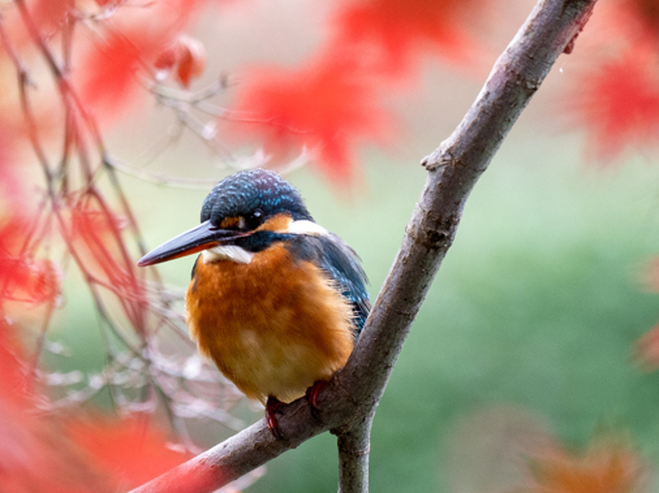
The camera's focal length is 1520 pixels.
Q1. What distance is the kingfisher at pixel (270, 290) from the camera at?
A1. 70.1 cm

